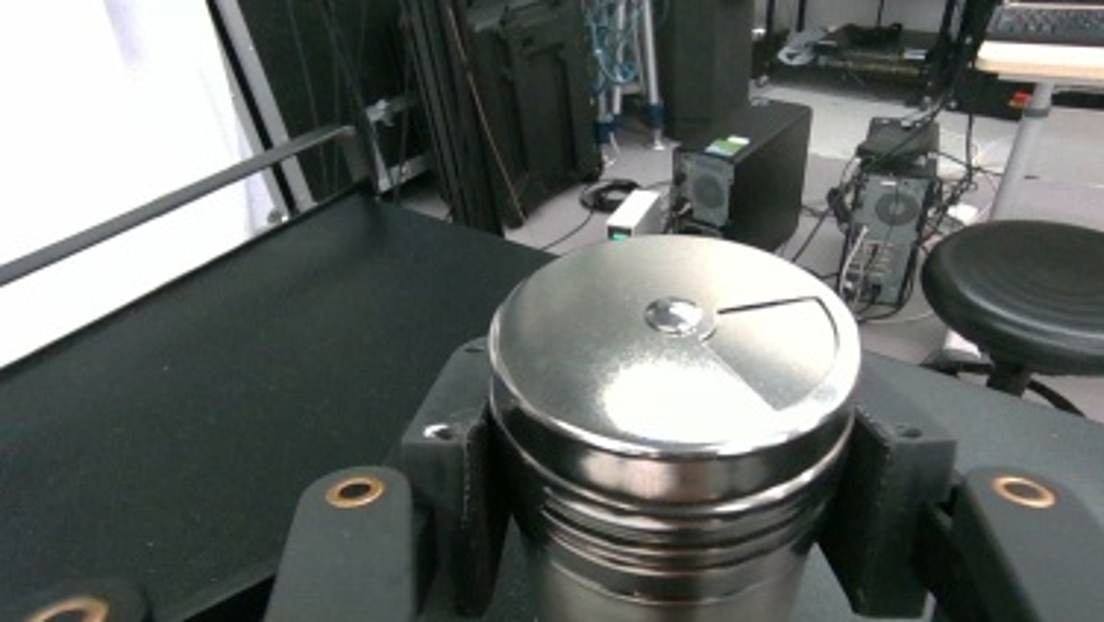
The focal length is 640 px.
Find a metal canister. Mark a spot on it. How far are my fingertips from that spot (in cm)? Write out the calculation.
Where the fingertips would meet: pixel (640, 381), depth ≈ 11.2 cm
Metal canister: pixel (673, 344), depth ≈ 6.9 cm
Ahead = object depth - fingertip depth = 6.9 - 11.2 = -4.3 cm
Right of the fingertips ≈ 0.0 cm
Down from the fingertips ≈ -0.7 cm
Total distance = sqrt(ahead^2 + right^2 + down^2) = sqrt((-4.3)^2 + 0.0^2 + (-0.7)^2) = 4.4 cm
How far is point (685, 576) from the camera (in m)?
0.06
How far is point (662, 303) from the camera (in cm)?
7.5
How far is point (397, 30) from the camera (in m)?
1.73
